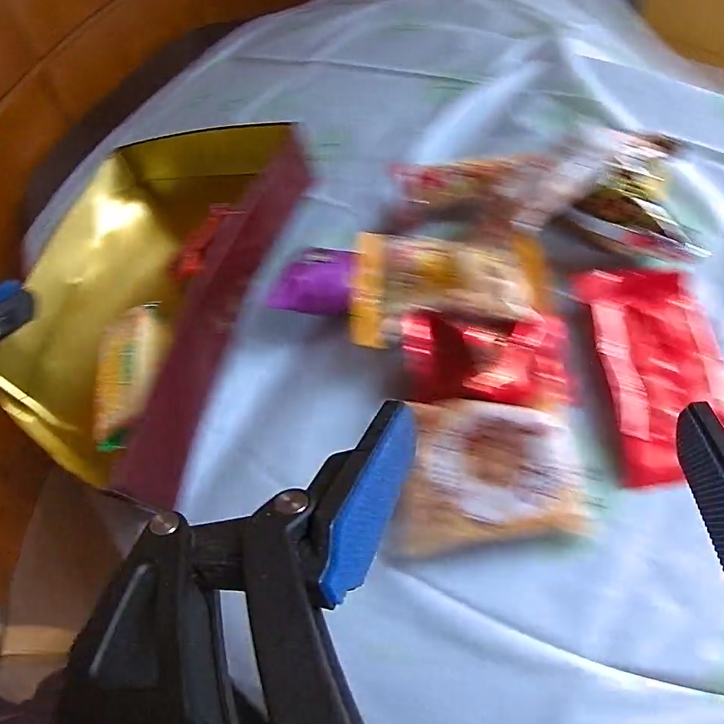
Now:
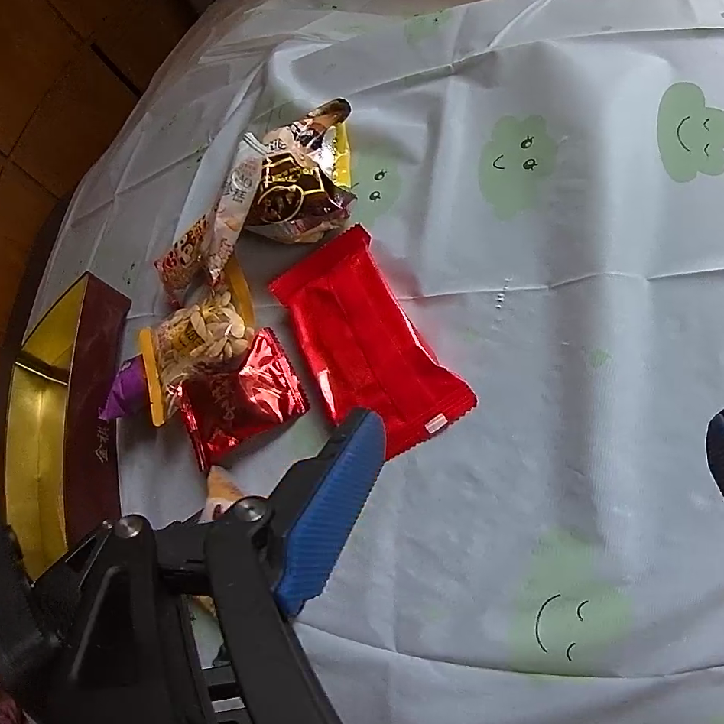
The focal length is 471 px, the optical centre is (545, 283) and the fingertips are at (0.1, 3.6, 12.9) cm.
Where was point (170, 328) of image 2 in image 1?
[414, 249]
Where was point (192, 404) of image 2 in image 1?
[430, 344]
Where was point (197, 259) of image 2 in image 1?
[477, 198]
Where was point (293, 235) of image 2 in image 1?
[616, 243]
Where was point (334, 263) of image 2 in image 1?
[663, 294]
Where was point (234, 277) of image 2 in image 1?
[525, 242]
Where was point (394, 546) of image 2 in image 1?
[635, 562]
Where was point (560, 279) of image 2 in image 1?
out of view
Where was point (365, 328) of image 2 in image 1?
[686, 368]
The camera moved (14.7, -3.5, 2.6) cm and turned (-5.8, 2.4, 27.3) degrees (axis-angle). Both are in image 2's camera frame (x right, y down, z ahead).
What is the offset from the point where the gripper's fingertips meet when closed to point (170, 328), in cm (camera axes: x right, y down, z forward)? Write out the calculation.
In image 1: (414, 249)
Lens distortion: too large to triangulate
Depth by eye ≈ 22.3 cm
Right of the camera ≈ -23.4 cm
Down from the camera ≈ 2.8 cm
Offset = (right, down, depth) - fingertips = (-23.4, 2.8, 22.3) - (0.1, 3.6, 12.9) = (-23.5, -0.8, 9.4) cm
Would closing now pinch that exact spot? no
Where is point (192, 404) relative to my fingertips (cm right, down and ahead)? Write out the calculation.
In image 1: (430, 344)
Lens distortion: too large to triangulate
Depth by eye ≈ 19.6 cm
Right of the camera ≈ -19.2 cm
Down from the camera ≈ 6.6 cm
Offset = (right, down, depth) - fingertips = (-19.2, 6.6, 19.6) - (0.1, 3.6, 12.9) = (-19.3, 3.0, 6.7) cm
Would closing now pinch that exact spot? no
